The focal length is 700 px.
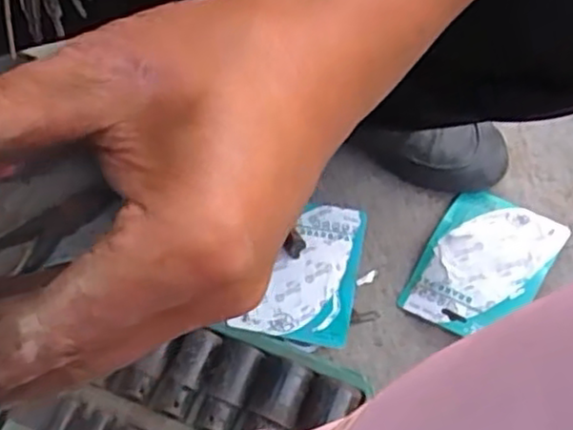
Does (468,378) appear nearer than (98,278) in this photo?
Yes

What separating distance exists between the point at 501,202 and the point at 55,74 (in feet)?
1.772

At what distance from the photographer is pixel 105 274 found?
166 mm

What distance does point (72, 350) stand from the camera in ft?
0.563

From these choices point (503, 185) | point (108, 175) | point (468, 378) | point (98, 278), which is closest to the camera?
point (468, 378)

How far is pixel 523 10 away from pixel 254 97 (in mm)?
250

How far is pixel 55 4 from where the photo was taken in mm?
458

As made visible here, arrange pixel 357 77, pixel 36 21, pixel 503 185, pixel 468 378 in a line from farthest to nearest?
1. pixel 503 185
2. pixel 36 21
3. pixel 357 77
4. pixel 468 378

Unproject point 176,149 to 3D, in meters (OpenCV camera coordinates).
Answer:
(-0.027, -0.016, 0.175)

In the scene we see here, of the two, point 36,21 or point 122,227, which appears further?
point 36,21

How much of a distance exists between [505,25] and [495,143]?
0.282 m

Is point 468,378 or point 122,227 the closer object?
point 468,378

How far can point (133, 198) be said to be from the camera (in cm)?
17.3

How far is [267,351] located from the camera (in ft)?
1.902

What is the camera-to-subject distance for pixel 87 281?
167 millimetres

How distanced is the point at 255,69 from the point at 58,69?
51 mm

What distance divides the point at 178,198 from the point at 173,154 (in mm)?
13

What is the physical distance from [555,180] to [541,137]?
0.151 feet

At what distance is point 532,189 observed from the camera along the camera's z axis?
0.670 m

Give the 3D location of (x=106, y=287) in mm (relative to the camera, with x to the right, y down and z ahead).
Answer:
(-43, 18, 166)

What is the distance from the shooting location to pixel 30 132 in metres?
0.183

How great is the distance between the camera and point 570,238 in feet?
2.123

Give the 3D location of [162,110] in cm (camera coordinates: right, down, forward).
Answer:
(-3.1, -2.6, 17.9)
